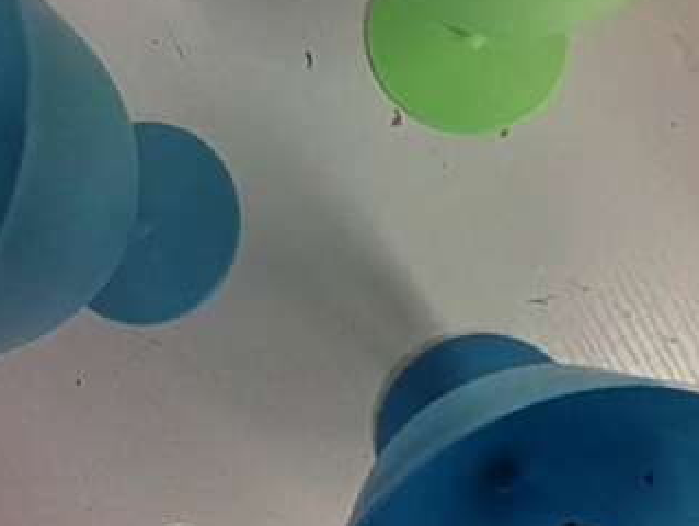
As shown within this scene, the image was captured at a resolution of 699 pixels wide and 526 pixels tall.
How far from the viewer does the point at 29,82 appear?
0.10m

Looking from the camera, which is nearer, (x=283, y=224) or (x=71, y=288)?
(x=71, y=288)

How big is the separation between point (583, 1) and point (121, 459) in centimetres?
22.6

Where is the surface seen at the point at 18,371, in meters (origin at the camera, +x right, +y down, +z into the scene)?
(-0.128, 0.044, 0.270)

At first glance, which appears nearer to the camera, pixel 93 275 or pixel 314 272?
pixel 93 275

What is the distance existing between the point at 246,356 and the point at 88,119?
5.88 inches

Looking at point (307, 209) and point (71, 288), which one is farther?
point (307, 209)

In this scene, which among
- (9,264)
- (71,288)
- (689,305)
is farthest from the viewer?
(689,305)

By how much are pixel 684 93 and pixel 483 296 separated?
10.9 centimetres

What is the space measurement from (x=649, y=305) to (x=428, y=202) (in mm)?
90

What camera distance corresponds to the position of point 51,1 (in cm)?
27.3

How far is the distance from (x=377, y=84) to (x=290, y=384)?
0.368ft

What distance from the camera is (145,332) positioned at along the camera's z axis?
267 millimetres

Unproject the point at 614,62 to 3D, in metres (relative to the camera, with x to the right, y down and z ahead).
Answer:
(0.099, -0.074, 0.259)

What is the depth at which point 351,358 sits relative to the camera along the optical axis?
26.2cm

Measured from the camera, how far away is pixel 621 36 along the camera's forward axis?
0.850 ft

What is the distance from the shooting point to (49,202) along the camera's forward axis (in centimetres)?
11.1

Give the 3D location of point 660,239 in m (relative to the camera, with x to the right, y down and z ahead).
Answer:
(0.113, -0.007, 0.257)

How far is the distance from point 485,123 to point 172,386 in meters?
0.15

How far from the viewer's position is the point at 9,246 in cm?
10.4

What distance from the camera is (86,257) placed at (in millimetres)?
139

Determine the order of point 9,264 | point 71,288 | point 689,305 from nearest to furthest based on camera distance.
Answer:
point 9,264, point 71,288, point 689,305

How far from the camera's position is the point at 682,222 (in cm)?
25.6
